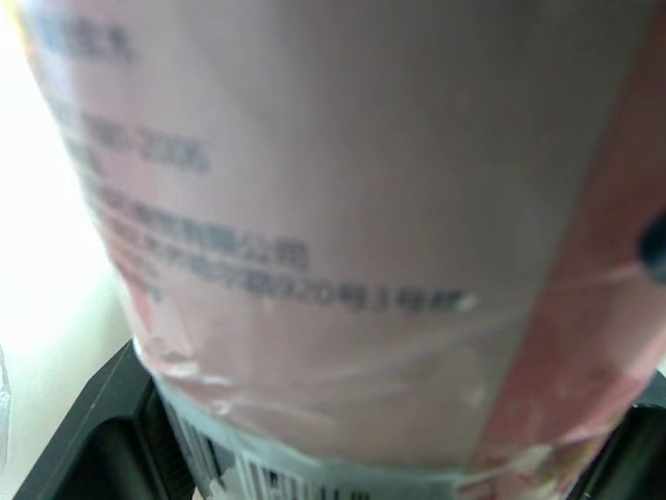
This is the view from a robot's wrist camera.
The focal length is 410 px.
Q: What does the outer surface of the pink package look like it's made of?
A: Shiny, wrinkled plastic film
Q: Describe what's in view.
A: A pinkish, rounded package with blurry printed text fills most of the frame, very close to the camera. It has a darker red band on the right and a barcode near the bottom. Black gripper parts show at the lower corners against a bright, pale background.
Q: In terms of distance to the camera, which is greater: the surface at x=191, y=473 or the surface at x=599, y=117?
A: surface at x=191, y=473
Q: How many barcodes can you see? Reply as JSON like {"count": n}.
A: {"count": 1}
